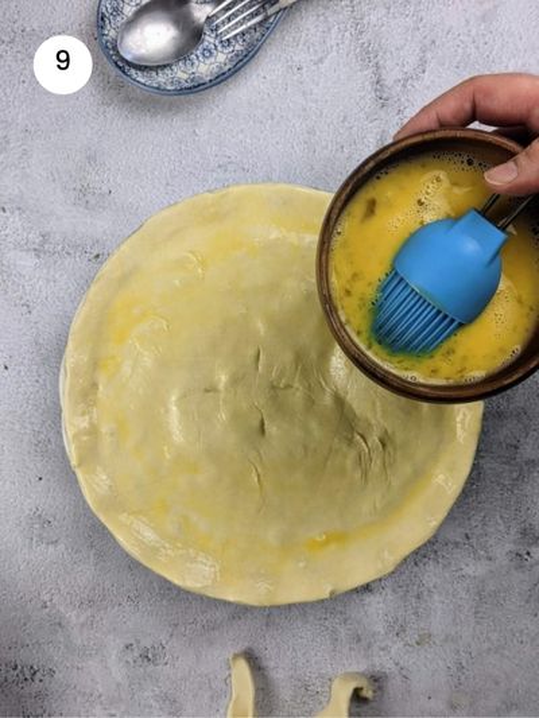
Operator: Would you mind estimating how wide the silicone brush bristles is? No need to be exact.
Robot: That'd be about 4 cm.
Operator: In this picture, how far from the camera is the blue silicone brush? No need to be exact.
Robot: Close to 56 cm.
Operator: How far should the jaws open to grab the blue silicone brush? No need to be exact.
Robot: Best guess: 5 cm.
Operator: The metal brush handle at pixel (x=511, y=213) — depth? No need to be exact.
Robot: The metal brush handle at pixel (x=511, y=213) sits about 59 cm away.
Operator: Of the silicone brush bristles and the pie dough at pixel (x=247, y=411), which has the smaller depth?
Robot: The nearer one is the silicone brush bristles.
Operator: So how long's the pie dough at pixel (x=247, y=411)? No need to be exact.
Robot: About 23 cm.
